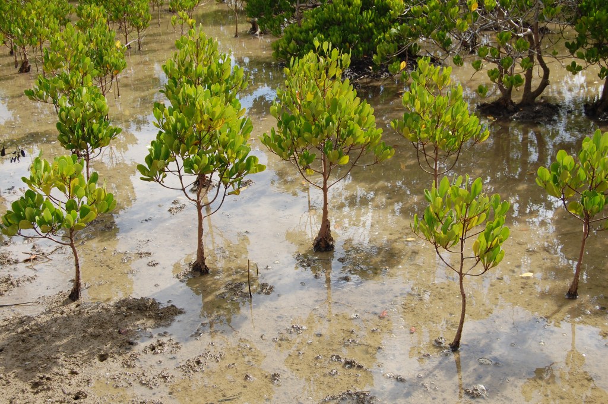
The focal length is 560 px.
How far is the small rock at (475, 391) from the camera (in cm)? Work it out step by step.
Opposite edges: (463, 391), (487, 391)
Actual size ≈ 18.4 cm
Size in the image = 487 − 463 = 24 px
Depth = focal length × actual size ÷ size in the image = 560 × 18.4 ÷ 24 = 429.3 cm
